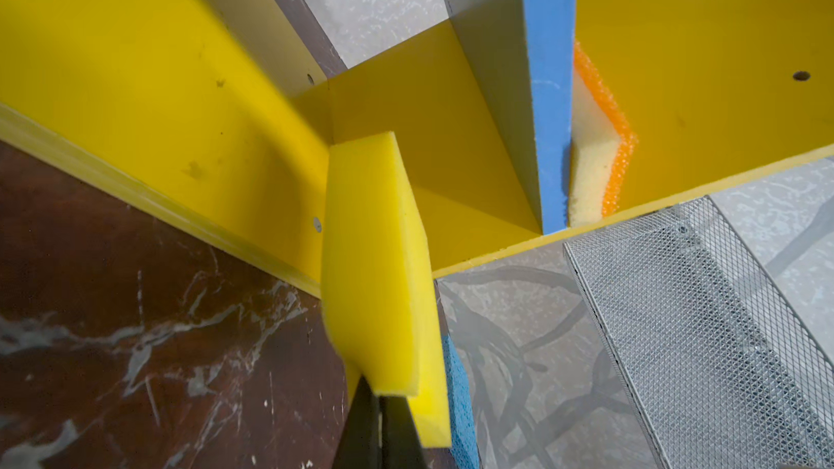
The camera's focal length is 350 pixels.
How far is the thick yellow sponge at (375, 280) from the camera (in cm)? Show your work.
Actual span: about 6.9 cm
Opposite edges: (353, 141), (393, 395)
Span in the image = sqrt((393 - 353)^2 + (395 - 141)^2) = 257 px
Distance from the camera = focal length * actual span / span in the image = 350 * 6.9 / 257 = 9.4 cm
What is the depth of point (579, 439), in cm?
48.6
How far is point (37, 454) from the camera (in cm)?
7.8
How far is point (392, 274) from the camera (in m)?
0.088
